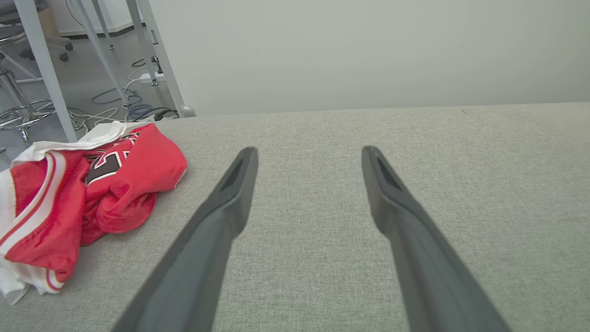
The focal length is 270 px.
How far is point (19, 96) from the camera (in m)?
1.076
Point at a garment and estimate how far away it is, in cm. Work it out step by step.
Position in the image: (71, 196)
Edge pixels: (36, 142), (101, 236)
Size in the image = sqrt((101 - 36)^2 + (236 - 142)^2) = 114 px
Physical size: about 11.6 cm
Depth = focal length * physical size / size in the image = 270 * 11.6 / 114 = 27.5 cm
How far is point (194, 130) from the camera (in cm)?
43.7
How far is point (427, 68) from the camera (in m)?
0.637
